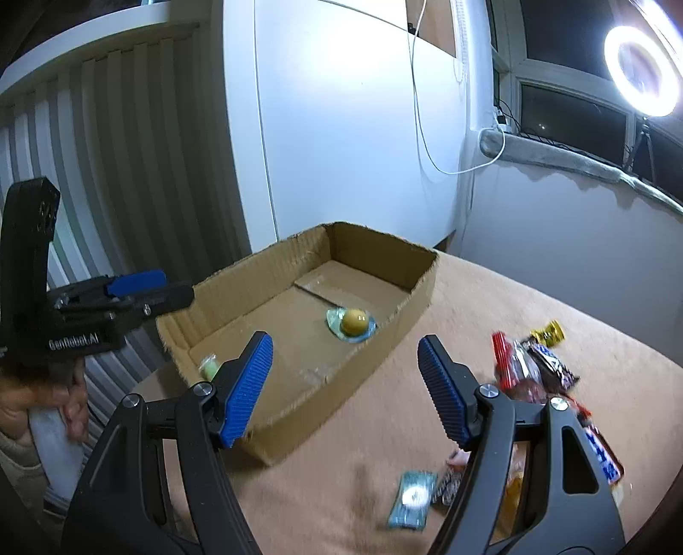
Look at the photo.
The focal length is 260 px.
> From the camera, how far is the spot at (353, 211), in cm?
40.4 cm
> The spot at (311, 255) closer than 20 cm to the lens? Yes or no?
no
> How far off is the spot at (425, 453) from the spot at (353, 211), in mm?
341 mm
